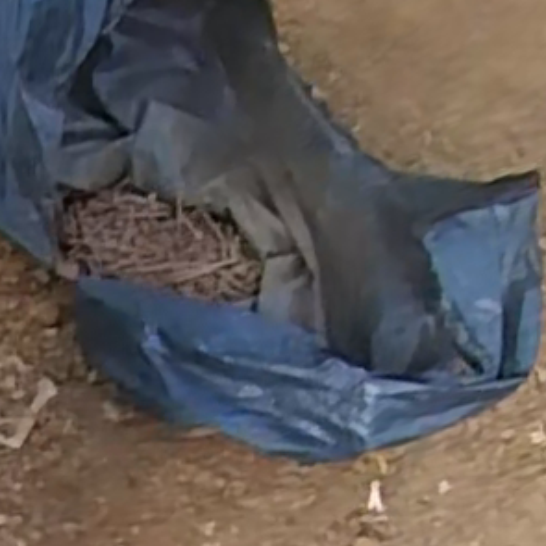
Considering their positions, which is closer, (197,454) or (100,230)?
(197,454)

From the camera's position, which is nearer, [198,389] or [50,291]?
[198,389]

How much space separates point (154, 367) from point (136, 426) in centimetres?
5.4

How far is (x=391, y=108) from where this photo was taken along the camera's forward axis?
666 millimetres

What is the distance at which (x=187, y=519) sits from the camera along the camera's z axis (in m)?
0.480

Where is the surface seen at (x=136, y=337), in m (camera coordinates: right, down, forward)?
(-0.055, 0.026, 0.463)

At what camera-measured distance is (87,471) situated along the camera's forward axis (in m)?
0.487

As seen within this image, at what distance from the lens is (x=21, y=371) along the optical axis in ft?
1.700

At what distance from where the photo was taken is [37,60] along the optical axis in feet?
1.716

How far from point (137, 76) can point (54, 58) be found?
75mm

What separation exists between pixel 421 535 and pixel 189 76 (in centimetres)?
26.4

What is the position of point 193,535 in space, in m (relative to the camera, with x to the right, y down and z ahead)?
(-0.032, 0.108, 0.475)

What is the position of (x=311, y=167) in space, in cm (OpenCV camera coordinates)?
(1.8, -5.1, 57.3)

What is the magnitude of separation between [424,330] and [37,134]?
0.185 meters

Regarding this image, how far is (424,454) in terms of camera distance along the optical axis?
521 millimetres

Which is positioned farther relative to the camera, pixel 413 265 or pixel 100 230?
pixel 100 230

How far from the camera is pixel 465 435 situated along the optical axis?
1.737 feet

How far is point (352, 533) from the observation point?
0.488 m

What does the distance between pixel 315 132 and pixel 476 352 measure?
6.22 inches

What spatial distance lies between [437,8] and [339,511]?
13.69 inches

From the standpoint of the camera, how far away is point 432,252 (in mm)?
471
